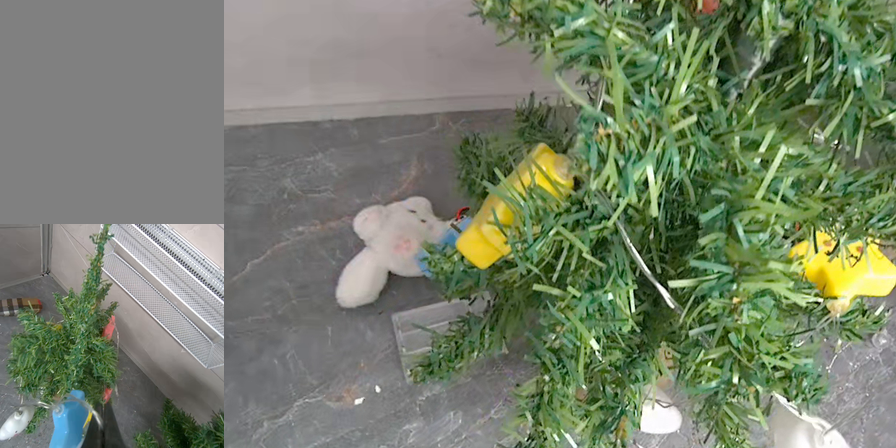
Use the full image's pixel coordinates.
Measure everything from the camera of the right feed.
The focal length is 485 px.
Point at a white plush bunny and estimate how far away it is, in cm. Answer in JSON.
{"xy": [391, 241], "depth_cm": 38.6}
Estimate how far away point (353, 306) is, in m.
0.390
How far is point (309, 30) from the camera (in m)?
0.439
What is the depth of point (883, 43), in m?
0.180
